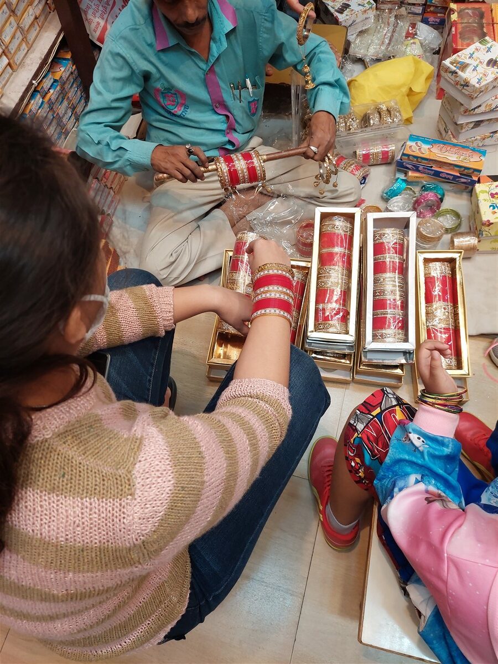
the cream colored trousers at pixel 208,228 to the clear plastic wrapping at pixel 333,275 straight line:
0.411 m.
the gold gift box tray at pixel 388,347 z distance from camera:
1.062 m.
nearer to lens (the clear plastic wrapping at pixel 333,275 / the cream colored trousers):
The clear plastic wrapping.
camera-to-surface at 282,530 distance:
1.097 m.
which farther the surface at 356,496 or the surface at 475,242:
The surface at 475,242.
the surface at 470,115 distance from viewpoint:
1.361 m.
